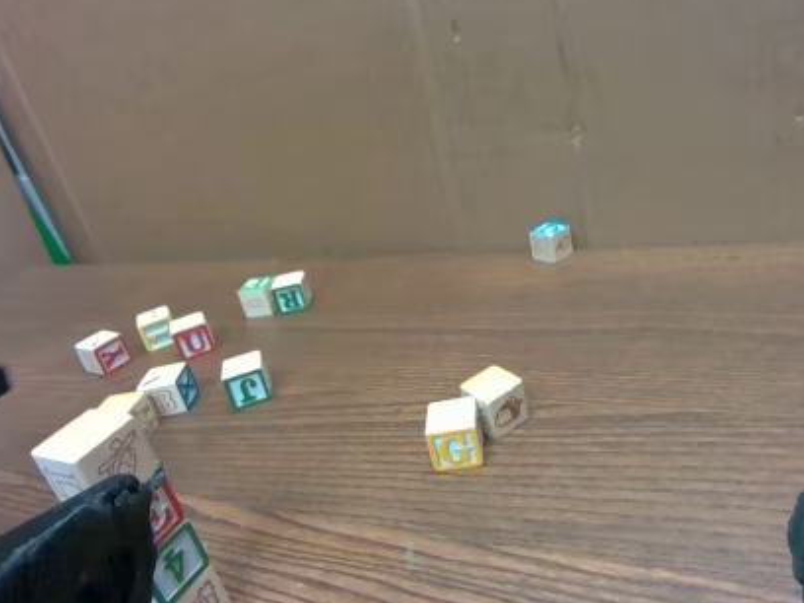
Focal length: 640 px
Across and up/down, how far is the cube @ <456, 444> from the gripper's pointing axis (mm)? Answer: Left by 20 mm, then down by 174 mm.
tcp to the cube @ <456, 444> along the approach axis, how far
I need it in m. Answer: 0.230 m.
